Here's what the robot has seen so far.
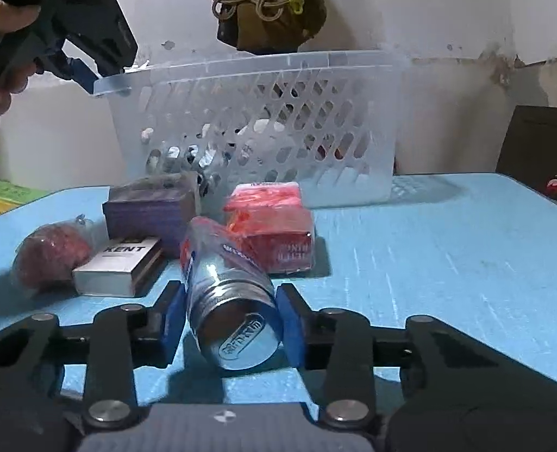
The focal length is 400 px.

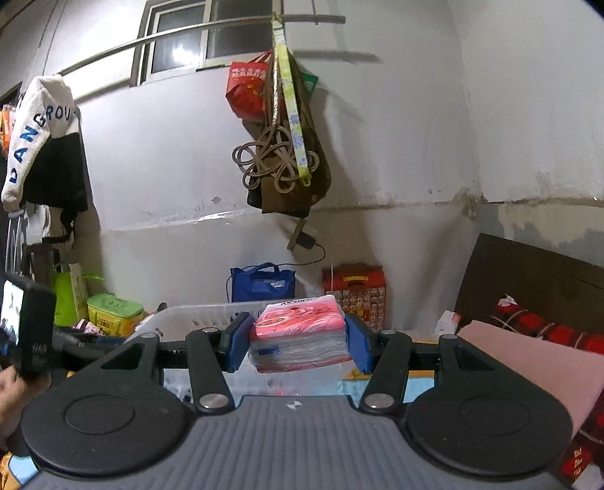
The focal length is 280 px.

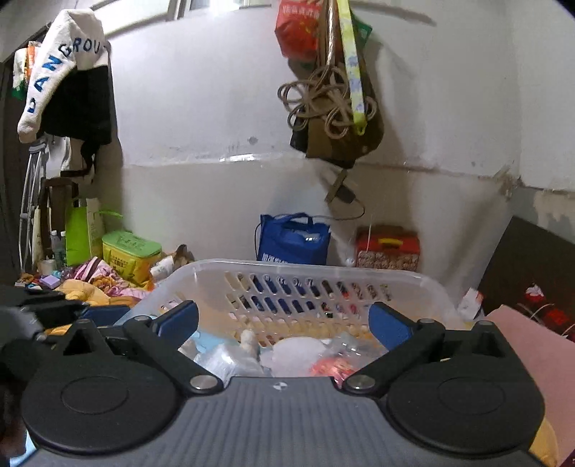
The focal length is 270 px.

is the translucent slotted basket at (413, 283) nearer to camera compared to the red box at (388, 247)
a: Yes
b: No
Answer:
a
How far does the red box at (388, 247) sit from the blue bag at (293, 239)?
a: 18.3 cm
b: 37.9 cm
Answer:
b
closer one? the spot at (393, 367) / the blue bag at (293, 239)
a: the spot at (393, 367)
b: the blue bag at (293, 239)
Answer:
a
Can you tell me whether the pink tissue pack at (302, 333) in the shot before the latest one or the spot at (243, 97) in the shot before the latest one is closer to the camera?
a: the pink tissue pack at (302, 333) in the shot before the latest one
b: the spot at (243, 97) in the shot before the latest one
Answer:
a
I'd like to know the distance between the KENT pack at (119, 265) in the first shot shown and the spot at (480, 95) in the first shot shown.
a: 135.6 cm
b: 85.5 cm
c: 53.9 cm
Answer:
a
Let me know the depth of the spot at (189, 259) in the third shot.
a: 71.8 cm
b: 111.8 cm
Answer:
b
